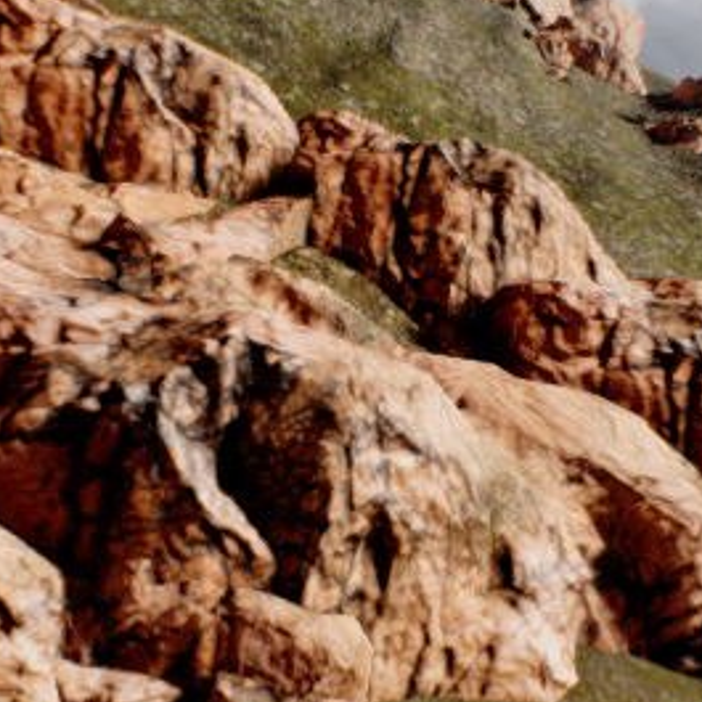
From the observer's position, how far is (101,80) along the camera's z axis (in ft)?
138

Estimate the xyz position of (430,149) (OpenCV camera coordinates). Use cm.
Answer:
(431, -1068, 4495)

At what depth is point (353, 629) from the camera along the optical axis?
20590 millimetres

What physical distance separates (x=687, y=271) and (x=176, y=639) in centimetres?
4870

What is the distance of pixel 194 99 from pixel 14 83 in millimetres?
8375

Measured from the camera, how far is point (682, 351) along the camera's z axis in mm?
36607

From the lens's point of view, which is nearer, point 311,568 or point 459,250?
point 311,568

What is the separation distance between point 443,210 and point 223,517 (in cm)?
2640

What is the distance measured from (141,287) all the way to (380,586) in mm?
15742

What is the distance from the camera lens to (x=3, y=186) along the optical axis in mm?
37183

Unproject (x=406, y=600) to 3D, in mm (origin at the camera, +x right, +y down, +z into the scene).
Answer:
(1481, 6447, 21816)

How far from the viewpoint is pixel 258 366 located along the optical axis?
22.1 m

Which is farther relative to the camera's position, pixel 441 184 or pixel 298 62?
pixel 298 62

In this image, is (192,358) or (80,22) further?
(80,22)

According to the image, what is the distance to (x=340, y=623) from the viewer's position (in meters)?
20.3

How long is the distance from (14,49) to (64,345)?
85.9ft

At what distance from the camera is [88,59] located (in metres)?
42.1

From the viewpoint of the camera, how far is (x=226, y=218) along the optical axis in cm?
4086

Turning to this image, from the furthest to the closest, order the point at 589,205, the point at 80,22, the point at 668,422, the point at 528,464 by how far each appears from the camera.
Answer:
1. the point at 589,205
2. the point at 80,22
3. the point at 668,422
4. the point at 528,464

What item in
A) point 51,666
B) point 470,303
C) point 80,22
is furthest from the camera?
point 80,22

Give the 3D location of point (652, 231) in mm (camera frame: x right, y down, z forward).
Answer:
(22239, -8750, 61123)

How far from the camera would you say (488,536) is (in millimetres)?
23620

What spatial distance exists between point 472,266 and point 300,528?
24028mm
